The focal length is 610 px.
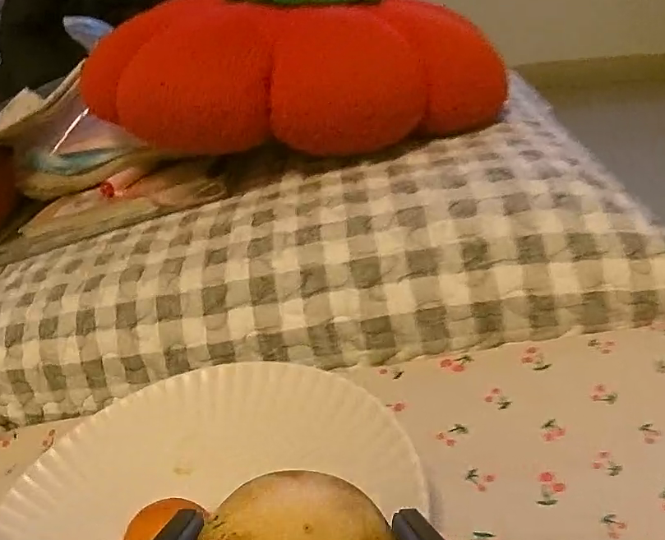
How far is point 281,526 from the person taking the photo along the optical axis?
11.4cm

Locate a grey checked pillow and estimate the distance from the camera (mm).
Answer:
[342,257], 349 mm

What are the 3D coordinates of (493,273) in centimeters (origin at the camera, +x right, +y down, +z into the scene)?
(8.7, 0.0, 32.6)

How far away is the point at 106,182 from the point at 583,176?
0.404 metres

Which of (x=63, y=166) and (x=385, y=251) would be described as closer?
(x=385, y=251)

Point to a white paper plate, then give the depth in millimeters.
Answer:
(219,423), 286 millimeters

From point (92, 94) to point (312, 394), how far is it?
0.355 m

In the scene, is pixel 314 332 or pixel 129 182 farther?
pixel 129 182

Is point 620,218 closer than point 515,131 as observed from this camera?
Yes

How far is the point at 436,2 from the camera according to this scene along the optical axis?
2040 mm

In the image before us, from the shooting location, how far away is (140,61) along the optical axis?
17.02 inches

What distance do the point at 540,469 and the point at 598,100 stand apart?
195.6cm

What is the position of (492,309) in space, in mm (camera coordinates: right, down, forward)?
(87, 20, 325)

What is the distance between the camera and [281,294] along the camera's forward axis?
34.8 cm

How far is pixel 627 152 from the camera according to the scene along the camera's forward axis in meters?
1.484

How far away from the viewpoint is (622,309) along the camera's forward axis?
31.2 cm

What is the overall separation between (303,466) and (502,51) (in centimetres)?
214.6

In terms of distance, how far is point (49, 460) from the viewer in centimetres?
27.9

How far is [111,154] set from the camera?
0.567 metres
